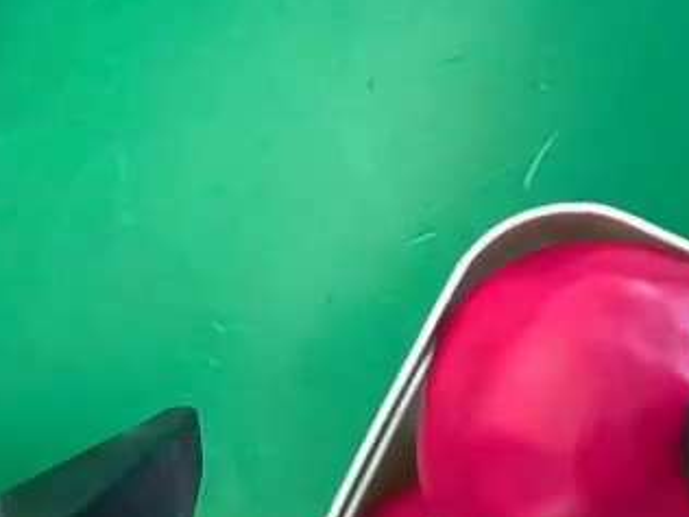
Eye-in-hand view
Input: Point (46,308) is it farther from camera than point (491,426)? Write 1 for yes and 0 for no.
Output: 1
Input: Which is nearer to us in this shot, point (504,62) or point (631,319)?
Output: Point (631,319)
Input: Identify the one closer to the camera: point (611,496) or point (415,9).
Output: Point (611,496)
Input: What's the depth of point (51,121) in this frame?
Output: 235mm
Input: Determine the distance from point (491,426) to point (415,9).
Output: 147mm
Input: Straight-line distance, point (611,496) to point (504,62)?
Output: 146mm
